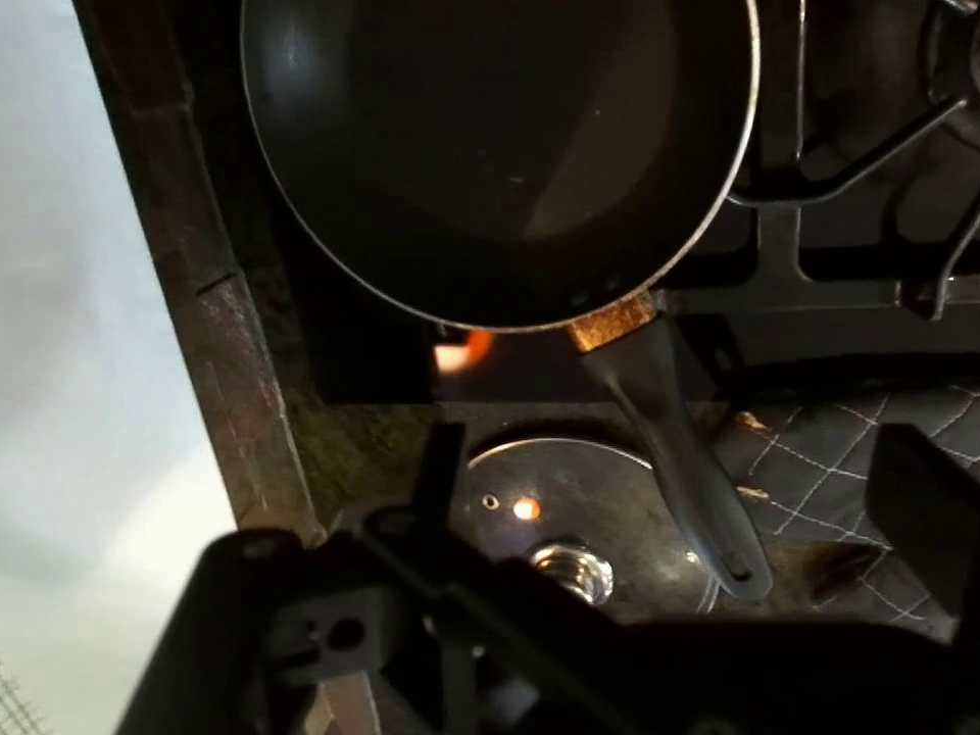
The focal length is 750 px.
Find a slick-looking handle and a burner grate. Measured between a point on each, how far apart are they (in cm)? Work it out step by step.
Slick-looking handle: pixel (685, 460), depth: about 32.5 cm
Burner grate: pixel (844, 296), depth: about 35.9 cm
Gap in the image plane: about 11.2 cm
Depth gap = 35.9 - 32.5 = 3.4 cm
Straight-line distance = sqrt(gap in the image plane^2 + depth gap^2) = sqrt(11.2^2 + 3.4^2) = 11.7 cm
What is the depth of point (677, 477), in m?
0.328
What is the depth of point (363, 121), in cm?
34.8
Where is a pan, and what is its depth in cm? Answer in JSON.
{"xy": [508, 152], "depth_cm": 34.0}
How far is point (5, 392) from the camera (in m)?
0.287
